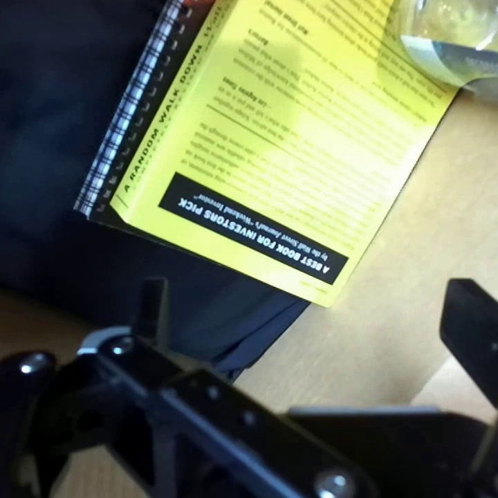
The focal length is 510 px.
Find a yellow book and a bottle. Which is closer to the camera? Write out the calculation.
Yellow book: at (272, 160), depth ≈ 27.4 cm
Bottle: at (487, 76), depth ≈ 23.1 cm
Comparison: 23.1 < 27.4
Closer to the camera: bottle
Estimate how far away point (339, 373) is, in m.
0.301
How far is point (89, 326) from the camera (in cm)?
34.3
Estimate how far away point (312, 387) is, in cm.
31.6
